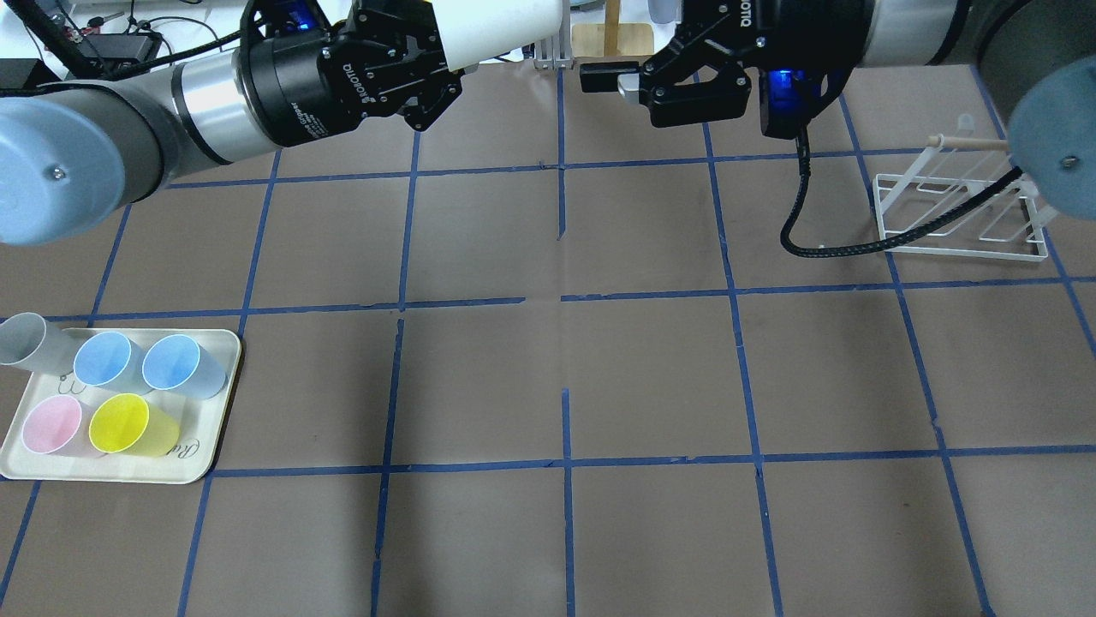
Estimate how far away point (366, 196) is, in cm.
98.4
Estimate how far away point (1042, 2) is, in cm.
30.3
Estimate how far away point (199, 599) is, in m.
0.742
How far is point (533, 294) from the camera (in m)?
0.892
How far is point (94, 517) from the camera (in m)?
0.794
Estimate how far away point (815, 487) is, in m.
0.754
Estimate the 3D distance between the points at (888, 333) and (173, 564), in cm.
99.7
